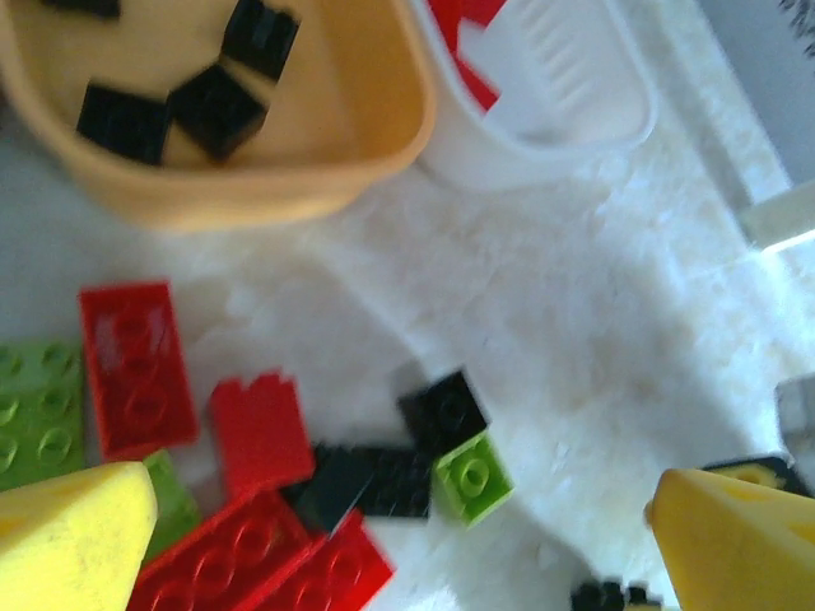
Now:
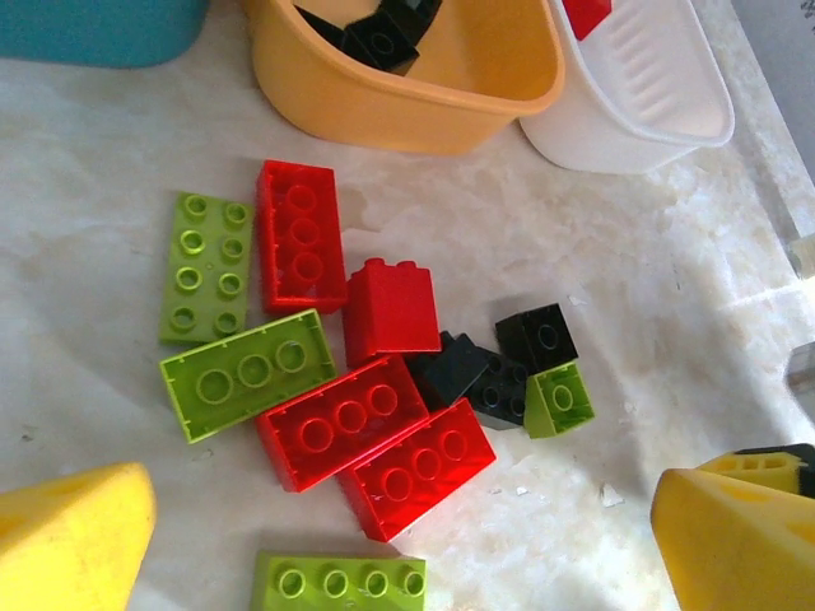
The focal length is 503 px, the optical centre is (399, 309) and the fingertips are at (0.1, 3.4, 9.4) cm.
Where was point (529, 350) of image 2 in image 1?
[431, 431]
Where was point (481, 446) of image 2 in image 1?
[378, 564]
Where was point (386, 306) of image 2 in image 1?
[241, 438]
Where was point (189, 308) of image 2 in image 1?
out of view
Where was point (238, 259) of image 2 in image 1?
[63, 410]
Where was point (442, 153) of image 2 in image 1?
[317, 211]
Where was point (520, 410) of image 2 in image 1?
[423, 504]
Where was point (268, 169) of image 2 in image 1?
[85, 300]
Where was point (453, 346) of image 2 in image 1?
[330, 464]
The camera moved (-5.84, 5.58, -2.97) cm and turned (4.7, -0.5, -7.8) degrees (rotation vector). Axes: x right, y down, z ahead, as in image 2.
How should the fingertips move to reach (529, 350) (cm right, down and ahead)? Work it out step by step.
Same point in image 1: (431, 431)
Lens distortion: small
Without the rotation = (431, 431) rotated by (-4.7, 0.5, 7.8) degrees = (416, 479)
Shift in y = 479 - 350 = 129 px
Pixels from centre = 479 - 309 = 170 px
Depth = (focal length * move down - pixels from centre * move ahead) / shift = (503 * 5.58 - 170 * (-2.97)) / 129 = (2806.74 - (-504.9)) / 129 = 3311.64 / 129 = 25.7 cm
Right of the camera = (x - centre x) * depth / focal length = (529 - 399) * 25.7 / 503 = 6.6 cm
Down from the camera = (y - centre y) * depth / focal length = (350 - 309) * 25.7 / 503 = 2.1 cm
Offset = (right, down, depth) - fingertips = (6.6, 2.1, 25.7) - (0.1, 3.4, 9.4) = (6.5, -1.3, 16.3) cm
If I closed now, would that point be between the fingertips? no
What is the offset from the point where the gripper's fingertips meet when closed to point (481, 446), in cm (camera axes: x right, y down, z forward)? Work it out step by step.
Same point in image 1: (378, 564)
Lens distortion: small
Without the rotation = (378, 564) rotated by (-4.7, 0.5, 7.8) degrees = (343, 613)
Shift in y = 613 - 446 = 167 px
Pixels from centre = 613 - 309 = 304 px
Depth = (focal length * move down - pixels from centre * move ahead) / shift = (503 * 5.58 - 304 * (-2.97)) / 167 = (2806.74 - (-902.88)) / 167 = 3709.62 / 167 = 22.2 cm
Right of the camera = (x - centre x) * depth / focal length = (481 - 399) * 22.2 / 503 = 3.6 cm
Down from the camera = (y - centre y) * depth / focal length = (446 - 309) * 22.2 / 503 = 6.0 cm
Offset = (right, down, depth) - fingertips = (3.6, 6.0, 22.2) - (0.1, 3.4, 9.4) = (3.5, 2.6, 12.8) cm
If I closed now, would that point be between the fingertips? no
